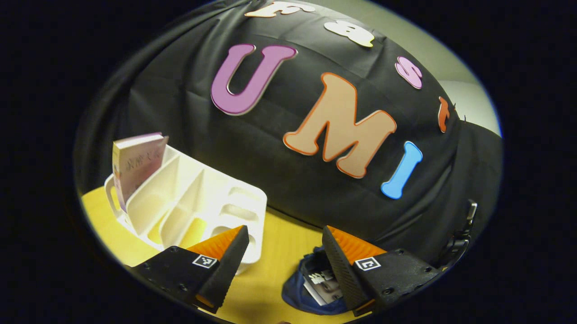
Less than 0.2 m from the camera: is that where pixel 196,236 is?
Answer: no
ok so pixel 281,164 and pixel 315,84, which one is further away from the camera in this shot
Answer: pixel 281,164
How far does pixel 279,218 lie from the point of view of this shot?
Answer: approximately 0.551 m
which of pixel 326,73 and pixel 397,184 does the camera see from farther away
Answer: pixel 397,184
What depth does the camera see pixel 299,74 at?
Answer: approximately 0.353 m
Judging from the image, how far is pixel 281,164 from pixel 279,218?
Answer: approximately 0.263 m
